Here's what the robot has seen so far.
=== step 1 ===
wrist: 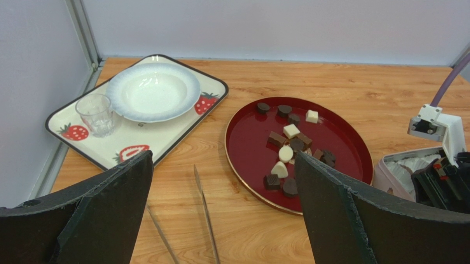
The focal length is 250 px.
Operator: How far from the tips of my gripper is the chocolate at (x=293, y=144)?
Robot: It measures 40.0 cm.
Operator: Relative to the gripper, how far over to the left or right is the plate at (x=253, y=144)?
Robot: Roughly 5.9 cm to the right for the plate at (x=253, y=144).
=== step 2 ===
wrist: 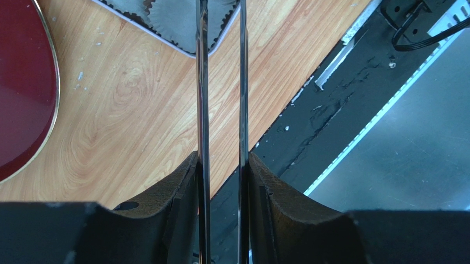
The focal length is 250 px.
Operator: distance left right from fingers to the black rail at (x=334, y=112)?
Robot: 14.2 cm to the right, approximately.
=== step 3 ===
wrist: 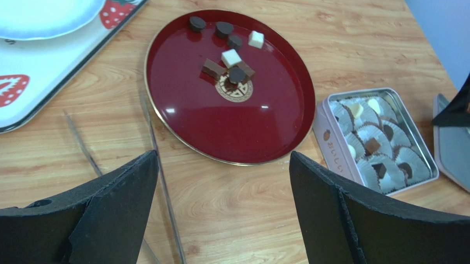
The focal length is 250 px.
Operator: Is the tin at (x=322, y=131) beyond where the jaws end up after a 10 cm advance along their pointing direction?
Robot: Yes
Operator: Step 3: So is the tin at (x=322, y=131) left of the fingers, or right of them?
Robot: Hmm, right.
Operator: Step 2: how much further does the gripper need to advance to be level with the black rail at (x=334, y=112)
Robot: That'd be 14.3 cm.
